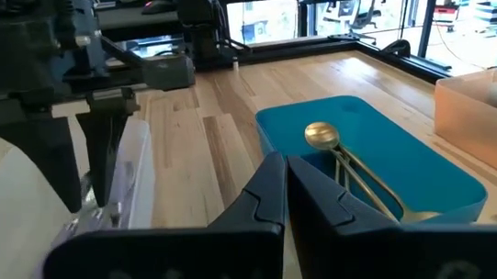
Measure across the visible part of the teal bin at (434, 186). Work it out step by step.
Real size: about 20.1 cm
Opposite edges: (270, 108), (485, 199)
Apparent size = sqrt((485 - 270)^2 + (199 - 108)^2) = 233 px
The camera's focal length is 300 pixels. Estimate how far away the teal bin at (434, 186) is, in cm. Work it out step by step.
Depth = focal length * real size / apparent size = 300 * 20.1 / 233 = 25.9 cm
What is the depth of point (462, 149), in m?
0.354
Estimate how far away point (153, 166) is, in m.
0.358
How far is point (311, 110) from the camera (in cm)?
33.8
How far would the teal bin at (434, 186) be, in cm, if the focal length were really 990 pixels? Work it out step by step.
Depth = focal length * real size / apparent size = 990 * 20.1 / 233 = 85.4 cm
